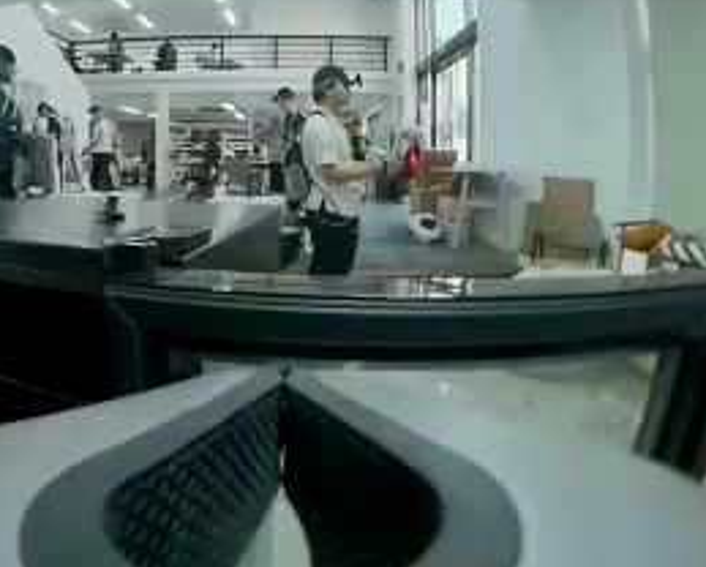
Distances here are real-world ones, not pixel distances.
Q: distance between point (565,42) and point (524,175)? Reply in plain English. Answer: I get 1.21 m.
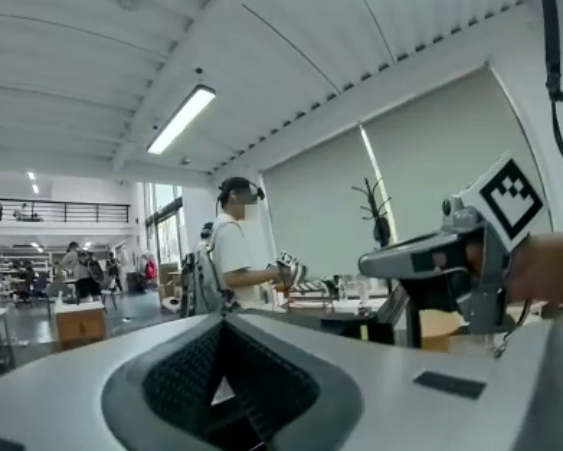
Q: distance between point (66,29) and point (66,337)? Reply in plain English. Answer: I get 2.95 m.
